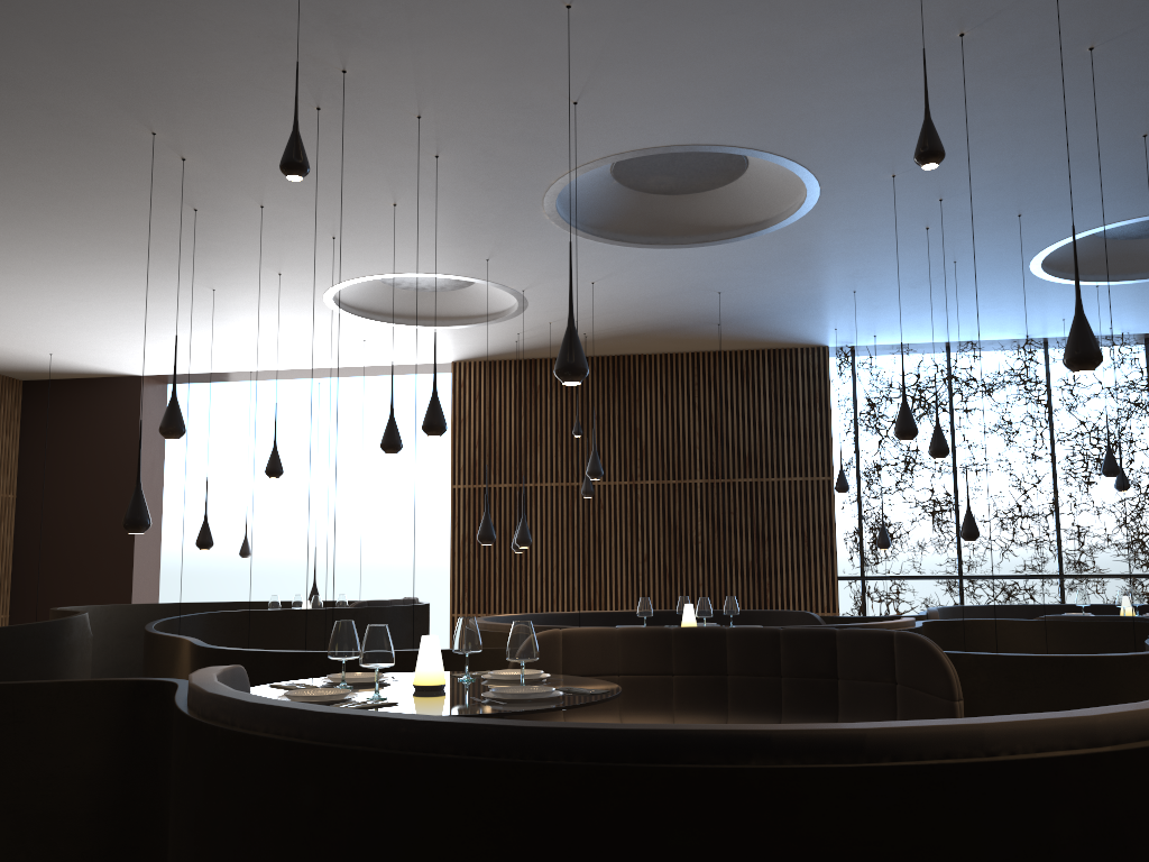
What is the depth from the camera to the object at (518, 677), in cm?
474.6
